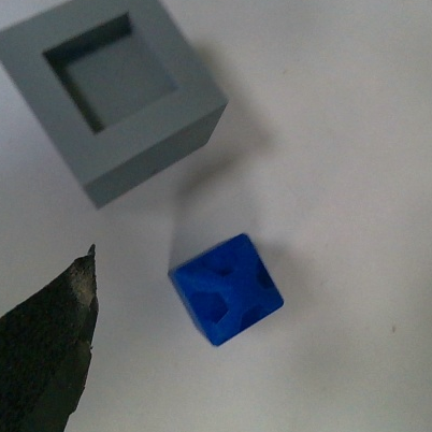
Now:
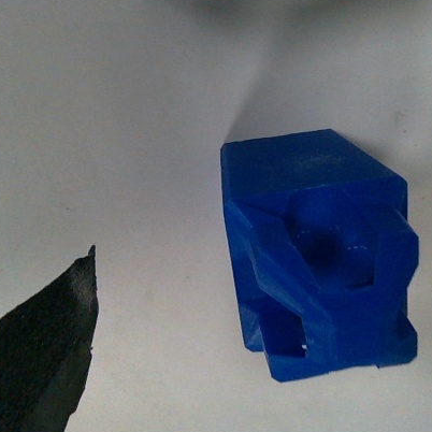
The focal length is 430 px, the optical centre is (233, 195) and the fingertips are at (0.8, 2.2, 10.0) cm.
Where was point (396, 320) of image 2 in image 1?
[257, 275]
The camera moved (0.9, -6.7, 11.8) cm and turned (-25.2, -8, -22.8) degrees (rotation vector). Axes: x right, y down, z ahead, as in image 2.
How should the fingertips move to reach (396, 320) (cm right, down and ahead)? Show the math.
Same point in image 1: (257, 275)
Lens distortion: small
Without the rotation = (257, 275) rotated by (25.2, 8, 22.8) degrees = (322, 103)
Disparity in y = 103 - 320 = -217 px
Pixels from centre = 103 - 195 = -92 px
Depth = (focal length * move down - pixels from centre * move ahead) / disparity = (430 * (-6.7) - (-92) * 11.8) / (-217) = (-2881 - (-1085.6)) / (-217) = -1795.4 / (-217) = 8.3 cm
Right of the camera = (x - centre x) * depth / focal length = (396 - 233) * 8.3 / 430 = 3.1 cm
Down from the camera = (y - centre y) * depth / focal length = (320 - 195) * 8.3 / 430 = 2.4 cm
Offset = (right, down, depth) - fingertips = (3.1, 2.4, 8.3) - (0.8, 2.2, 10.0) = (2.3, 0.2, -1.7) cm
Is that point where the fingertips would close? maybe
